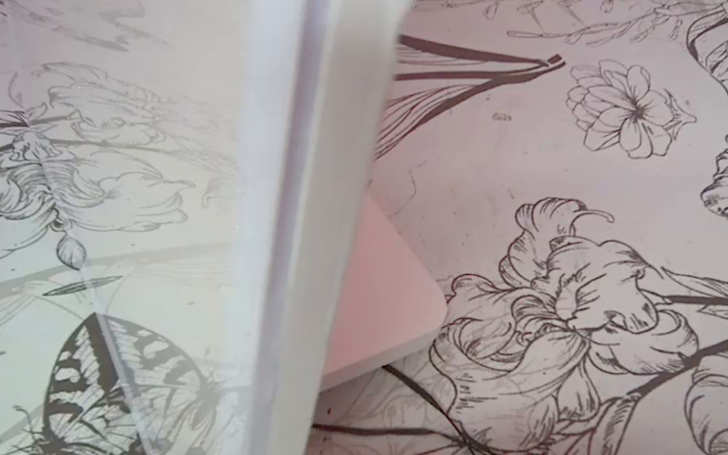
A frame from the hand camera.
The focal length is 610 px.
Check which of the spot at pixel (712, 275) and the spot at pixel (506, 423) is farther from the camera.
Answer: the spot at pixel (712, 275)
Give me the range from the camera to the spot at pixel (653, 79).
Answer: 29.2cm
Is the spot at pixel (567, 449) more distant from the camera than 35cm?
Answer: nope
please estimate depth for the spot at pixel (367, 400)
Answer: 19.5cm
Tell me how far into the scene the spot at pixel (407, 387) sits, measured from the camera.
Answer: 19.7cm
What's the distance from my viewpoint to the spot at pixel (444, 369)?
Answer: 20.1cm
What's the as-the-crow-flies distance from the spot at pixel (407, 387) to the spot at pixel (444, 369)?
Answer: 1.4cm
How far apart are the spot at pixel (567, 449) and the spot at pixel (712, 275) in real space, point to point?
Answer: 9.0cm
